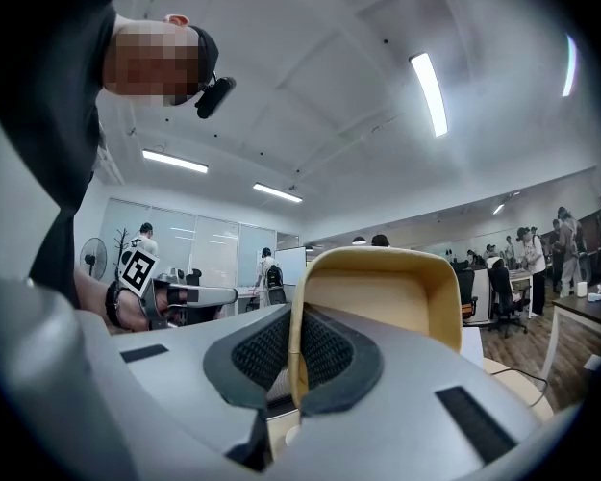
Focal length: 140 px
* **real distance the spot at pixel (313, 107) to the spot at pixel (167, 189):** 373 centimetres
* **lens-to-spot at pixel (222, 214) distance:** 354 centimetres
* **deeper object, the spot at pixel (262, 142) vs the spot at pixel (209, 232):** the spot at pixel (209, 232)
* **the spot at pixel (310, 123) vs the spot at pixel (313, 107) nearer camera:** the spot at pixel (313, 107)
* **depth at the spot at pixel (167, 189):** 272 centimetres
